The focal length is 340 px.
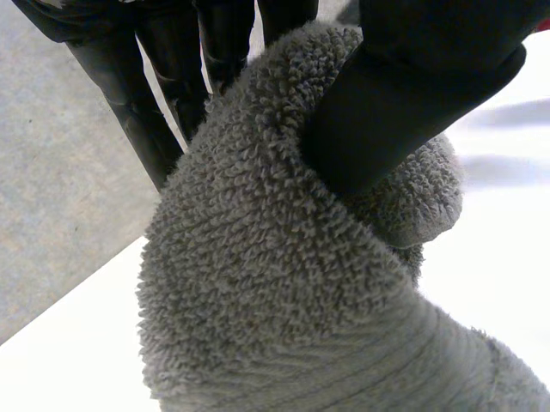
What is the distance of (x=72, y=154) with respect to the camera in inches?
27.36

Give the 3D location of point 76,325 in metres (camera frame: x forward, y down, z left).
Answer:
(0.601, 0.210, 0.357)

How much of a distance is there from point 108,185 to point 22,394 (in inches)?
16.03

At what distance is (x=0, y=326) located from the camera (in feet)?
2.19

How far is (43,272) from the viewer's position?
2.278ft

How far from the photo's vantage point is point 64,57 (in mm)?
664

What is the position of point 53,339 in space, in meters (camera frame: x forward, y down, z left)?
(0.595, 0.233, 0.396)

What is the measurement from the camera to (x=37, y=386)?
1.652 feet

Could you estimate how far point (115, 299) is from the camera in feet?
2.03

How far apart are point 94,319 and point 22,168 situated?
0.33 meters

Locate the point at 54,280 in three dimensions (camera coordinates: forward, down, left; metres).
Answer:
(0.708, 0.151, 0.468)

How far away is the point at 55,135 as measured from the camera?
673 millimetres

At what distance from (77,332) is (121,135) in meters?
0.41

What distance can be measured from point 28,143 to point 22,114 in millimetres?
55

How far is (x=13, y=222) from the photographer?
65.5 cm

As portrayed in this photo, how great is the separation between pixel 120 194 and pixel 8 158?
21.1cm

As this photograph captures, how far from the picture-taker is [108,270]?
723mm
